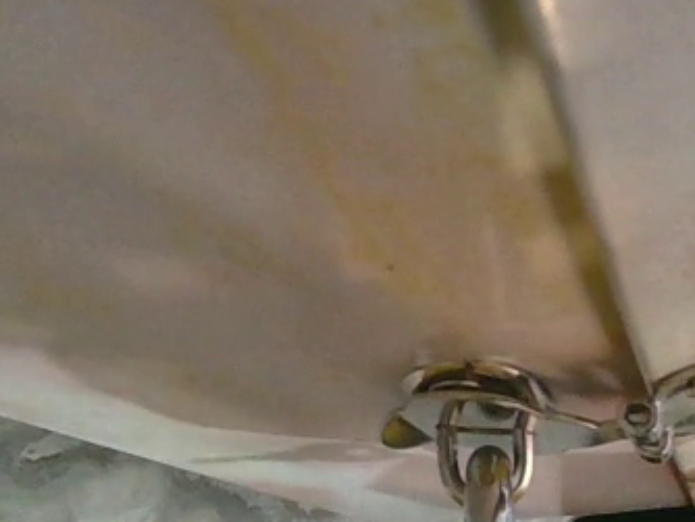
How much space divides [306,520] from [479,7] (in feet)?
0.686

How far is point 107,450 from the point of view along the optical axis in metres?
0.167

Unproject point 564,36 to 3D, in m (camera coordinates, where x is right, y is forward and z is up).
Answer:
(0.012, 0.044, 0.012)

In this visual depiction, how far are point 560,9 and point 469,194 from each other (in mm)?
16

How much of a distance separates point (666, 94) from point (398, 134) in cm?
1.6

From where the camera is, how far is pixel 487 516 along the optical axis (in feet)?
0.235

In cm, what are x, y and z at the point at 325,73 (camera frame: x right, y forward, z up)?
(-0.1, 4.7, 1.0)

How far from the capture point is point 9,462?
14.7cm

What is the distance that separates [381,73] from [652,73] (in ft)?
0.051

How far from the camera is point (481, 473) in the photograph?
0.243 feet

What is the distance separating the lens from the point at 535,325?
7.1cm

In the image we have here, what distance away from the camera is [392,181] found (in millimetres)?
55

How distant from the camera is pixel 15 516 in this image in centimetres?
14.7

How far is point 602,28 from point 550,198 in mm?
14

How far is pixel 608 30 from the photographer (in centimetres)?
4.3

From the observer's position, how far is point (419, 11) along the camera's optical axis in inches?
1.69

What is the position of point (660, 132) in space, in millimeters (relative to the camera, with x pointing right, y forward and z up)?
(20, 49, 8)
